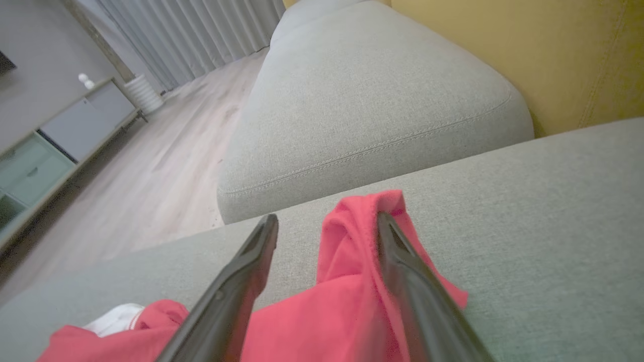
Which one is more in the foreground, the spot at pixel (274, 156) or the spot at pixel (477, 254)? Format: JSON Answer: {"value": "spot at pixel (477, 254)"}
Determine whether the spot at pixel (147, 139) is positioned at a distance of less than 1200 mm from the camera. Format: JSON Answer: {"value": false}
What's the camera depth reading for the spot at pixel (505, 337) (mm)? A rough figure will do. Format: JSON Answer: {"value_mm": 135}
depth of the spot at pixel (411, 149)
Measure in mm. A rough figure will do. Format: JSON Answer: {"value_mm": 366}
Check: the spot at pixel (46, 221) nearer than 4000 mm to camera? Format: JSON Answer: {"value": true}
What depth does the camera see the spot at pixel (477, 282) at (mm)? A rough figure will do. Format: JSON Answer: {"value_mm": 160}
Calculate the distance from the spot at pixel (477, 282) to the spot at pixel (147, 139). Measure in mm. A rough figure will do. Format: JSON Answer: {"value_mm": 2601}
